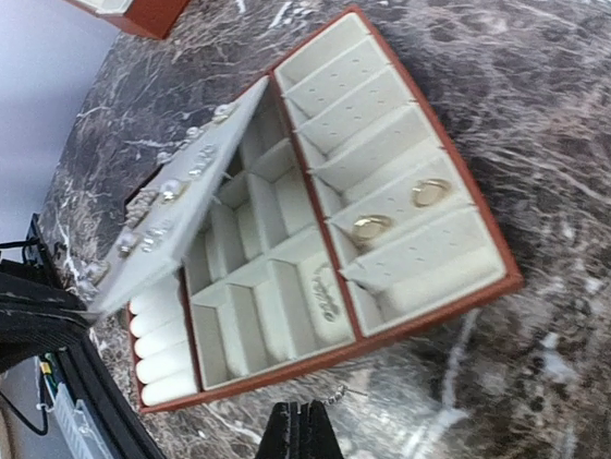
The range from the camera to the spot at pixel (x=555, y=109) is 0.123 m.
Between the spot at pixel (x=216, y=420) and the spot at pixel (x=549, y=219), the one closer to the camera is the spot at pixel (x=549, y=219).
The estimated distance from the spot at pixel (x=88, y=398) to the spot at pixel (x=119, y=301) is 0.272 m.
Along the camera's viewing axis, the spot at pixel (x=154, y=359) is 0.194 m out.
